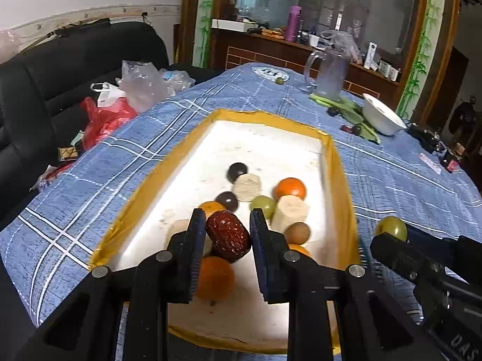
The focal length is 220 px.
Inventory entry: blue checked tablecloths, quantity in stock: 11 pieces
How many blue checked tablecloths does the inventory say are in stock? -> 11 pieces
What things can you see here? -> Gripper, tray, round fruit-like items, pale blocks, white bowl, jug, plastic bags, tablecloth, black sofa
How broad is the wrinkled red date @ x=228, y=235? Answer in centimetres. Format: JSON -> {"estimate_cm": 2.1}
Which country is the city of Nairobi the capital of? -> Kenya
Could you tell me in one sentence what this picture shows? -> A black gripper holds a wrinkled reddish-brown item over a white tray of round and block-shaped pieces on a table with a blue checked cloth.
